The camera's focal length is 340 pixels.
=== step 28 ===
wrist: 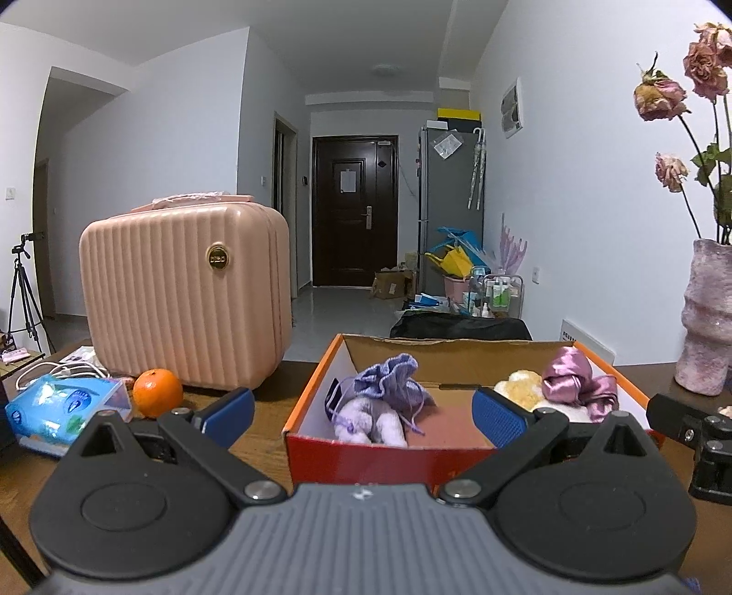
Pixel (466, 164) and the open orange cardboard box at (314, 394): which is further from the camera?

Pixel (466, 164).

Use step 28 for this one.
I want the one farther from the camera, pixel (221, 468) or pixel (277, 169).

Pixel (277, 169).

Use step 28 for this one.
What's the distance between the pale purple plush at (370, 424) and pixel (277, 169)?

368.7 cm.

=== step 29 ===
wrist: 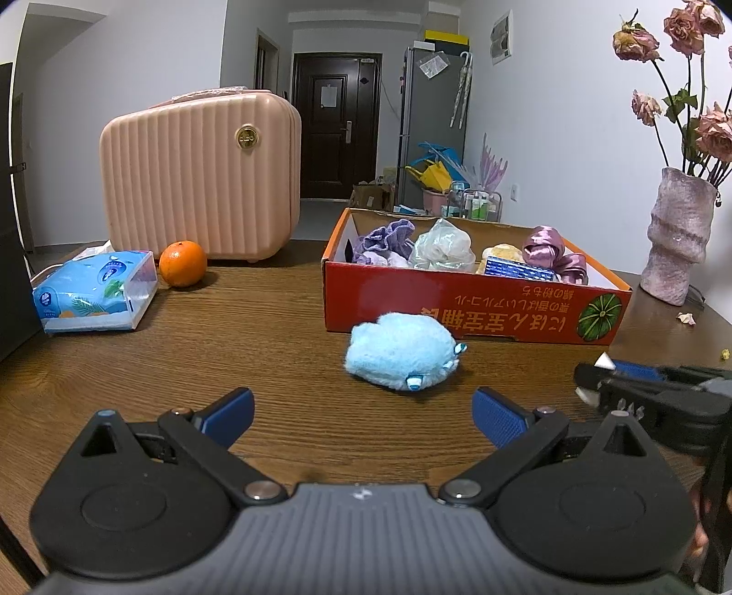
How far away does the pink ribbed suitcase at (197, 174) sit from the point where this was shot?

38.7 cm.

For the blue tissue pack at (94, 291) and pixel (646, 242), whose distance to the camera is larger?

Pixel (646, 242).

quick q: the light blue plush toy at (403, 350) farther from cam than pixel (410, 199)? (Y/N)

N.

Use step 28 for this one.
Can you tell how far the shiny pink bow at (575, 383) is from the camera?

27.6 cm.

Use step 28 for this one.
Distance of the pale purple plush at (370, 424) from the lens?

27.6 cm.

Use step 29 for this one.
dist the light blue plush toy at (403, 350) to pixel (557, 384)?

14.9 cm.

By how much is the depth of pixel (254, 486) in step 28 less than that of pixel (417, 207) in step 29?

285.0 cm.

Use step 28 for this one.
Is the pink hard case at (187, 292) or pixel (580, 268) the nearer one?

The pink hard case at (187, 292).

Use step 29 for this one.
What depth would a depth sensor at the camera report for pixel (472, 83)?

230.8 cm.

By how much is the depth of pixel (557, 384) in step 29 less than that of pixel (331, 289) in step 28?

434.8 cm.

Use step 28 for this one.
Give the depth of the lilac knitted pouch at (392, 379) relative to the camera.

28.6 cm.

